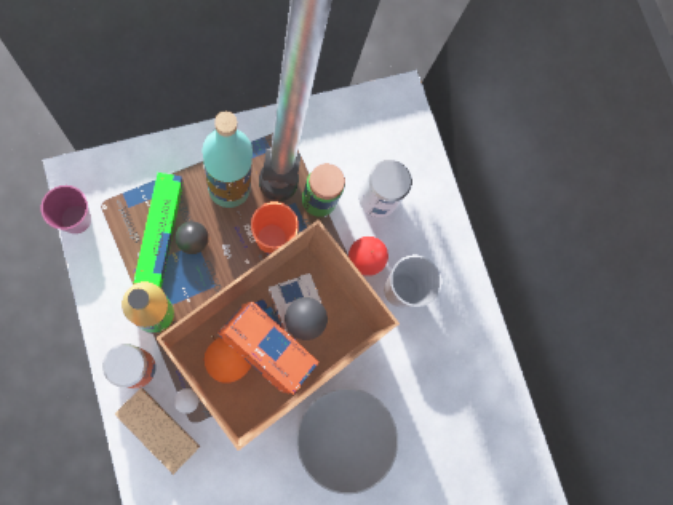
please estimate depth for the box at (157, 430)
A rough figure will do. Tell me briefly.
Answer: The distance between the lens and the box at (157, 430) is 108 cm.
please estimate depth for the can at (128, 366)
A rough figure will do. Tell me briefly.
Answer: The distance between the lens and the can at (128, 366) is 101 cm.
please estimate depth for the bowl at (347, 441)
A rough figure will do. Tell me briefly.
Answer: The distance between the lens and the bowl at (347, 441) is 115 cm.
please estimate depth for the spot at (101, 475)
A rough figure will do. Tell me briefly.
Answer: The distance between the lens and the spot at (101, 475) is 191 cm.
please estimate depth for the cup at (274, 226)
A rough figure will do. Tell me briefly.
Answer: The distance between the lens and the cup at (274, 226) is 120 cm.
please estimate depth for the spot at (339, 336)
A rough figure will do. Tell me briefly.
Answer: The distance between the lens and the spot at (339, 336) is 118 cm.
the depth at the spot at (611, 392)? A rough figure will do. Tell me briefly.
Answer: The spot at (611, 392) has a depth from the camera of 103 cm.
does the spot at (323, 170) exceed 70 cm in distance from the camera
True or false?
Answer: True
